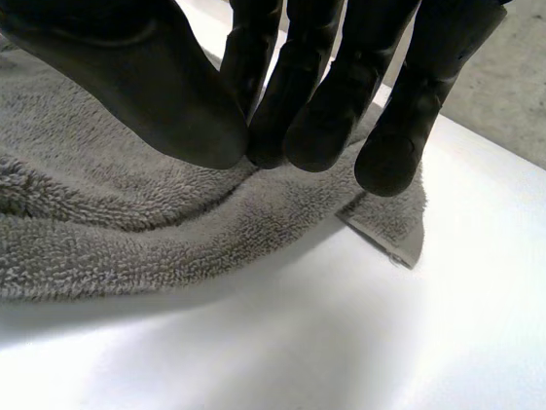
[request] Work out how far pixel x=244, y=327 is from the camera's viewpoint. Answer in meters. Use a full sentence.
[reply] The range from the camera to pixel x=244, y=327 is 0.175 meters.
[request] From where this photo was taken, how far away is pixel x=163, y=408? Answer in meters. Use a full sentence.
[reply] Pixel x=163, y=408 sits 0.139 meters from the camera.
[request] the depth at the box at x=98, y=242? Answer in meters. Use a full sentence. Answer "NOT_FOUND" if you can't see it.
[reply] NOT_FOUND
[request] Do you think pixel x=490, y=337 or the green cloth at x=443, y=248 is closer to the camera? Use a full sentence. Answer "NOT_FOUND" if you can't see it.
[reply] NOT_FOUND
